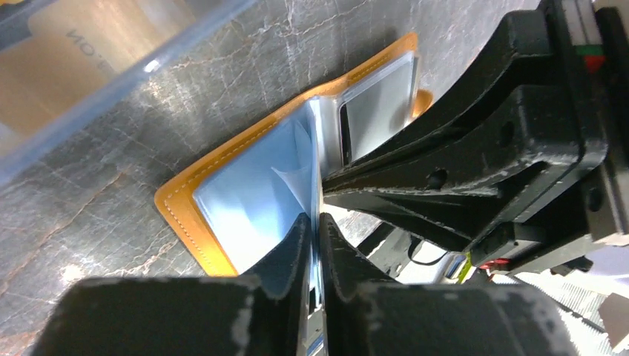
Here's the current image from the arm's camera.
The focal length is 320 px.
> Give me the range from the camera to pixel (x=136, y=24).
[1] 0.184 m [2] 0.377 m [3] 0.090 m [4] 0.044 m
[3]
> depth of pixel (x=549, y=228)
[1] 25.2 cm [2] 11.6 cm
[2]
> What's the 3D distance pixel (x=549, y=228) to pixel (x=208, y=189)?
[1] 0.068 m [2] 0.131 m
[2]
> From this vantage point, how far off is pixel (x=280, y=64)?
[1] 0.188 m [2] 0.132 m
[2]
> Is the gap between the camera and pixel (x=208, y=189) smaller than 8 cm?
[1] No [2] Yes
[1]
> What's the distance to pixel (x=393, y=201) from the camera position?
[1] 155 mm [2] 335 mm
[1]
